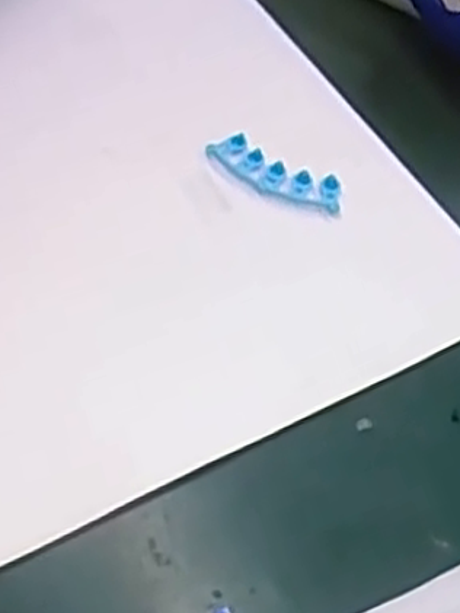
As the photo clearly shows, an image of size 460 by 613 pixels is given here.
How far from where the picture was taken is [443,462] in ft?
1.755

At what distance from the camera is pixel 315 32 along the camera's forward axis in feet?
2.662

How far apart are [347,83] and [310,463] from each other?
0.377 meters

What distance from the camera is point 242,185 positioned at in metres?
0.651

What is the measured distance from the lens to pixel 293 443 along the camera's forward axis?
535 mm

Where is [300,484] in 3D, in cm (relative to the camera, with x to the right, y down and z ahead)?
(3.8, 9.4, 53.0)

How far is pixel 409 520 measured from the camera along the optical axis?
52.0cm

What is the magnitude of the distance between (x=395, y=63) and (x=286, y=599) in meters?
0.446

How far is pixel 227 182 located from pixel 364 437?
0.205m

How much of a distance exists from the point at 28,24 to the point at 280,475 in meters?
0.413

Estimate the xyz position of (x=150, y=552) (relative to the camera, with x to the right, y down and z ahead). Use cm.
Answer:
(-3.9, 12.0, 49.3)

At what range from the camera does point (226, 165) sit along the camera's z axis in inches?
25.74

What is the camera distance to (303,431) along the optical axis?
53.6 cm

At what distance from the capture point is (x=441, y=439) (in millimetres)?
540

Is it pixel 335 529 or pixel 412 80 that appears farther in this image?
pixel 412 80

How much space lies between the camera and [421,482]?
530 mm

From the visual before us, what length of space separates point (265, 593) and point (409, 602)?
0.281 feet

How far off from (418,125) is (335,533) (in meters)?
0.371

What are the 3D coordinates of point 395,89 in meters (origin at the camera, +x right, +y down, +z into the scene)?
(0.130, -0.171, 0.774)

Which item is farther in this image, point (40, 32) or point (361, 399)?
point (40, 32)
